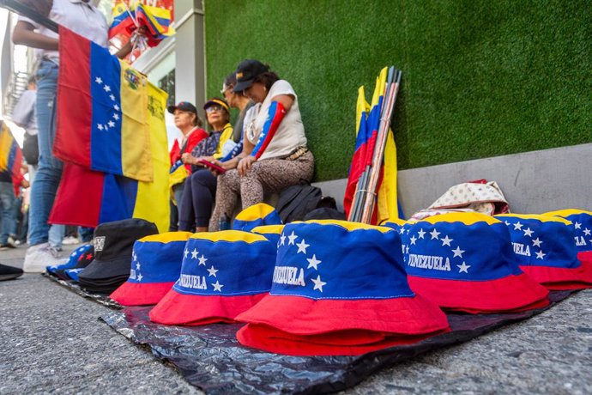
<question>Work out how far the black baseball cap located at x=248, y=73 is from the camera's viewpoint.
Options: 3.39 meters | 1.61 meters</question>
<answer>3.39 meters</answer>
